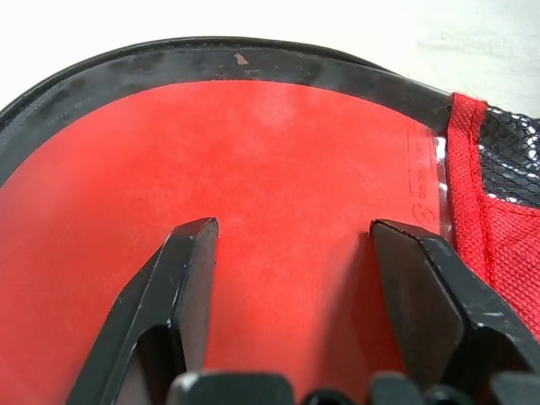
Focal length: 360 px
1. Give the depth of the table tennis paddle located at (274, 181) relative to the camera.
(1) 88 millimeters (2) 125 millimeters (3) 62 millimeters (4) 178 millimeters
2
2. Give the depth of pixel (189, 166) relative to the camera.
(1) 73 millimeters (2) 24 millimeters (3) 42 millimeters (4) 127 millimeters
4
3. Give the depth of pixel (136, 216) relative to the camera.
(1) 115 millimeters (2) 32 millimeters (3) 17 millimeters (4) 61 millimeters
1
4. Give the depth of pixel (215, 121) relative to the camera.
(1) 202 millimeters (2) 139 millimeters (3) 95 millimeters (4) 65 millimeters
2
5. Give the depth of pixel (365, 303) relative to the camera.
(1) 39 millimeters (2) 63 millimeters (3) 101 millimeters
3
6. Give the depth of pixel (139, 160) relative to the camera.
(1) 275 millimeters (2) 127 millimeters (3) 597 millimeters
2
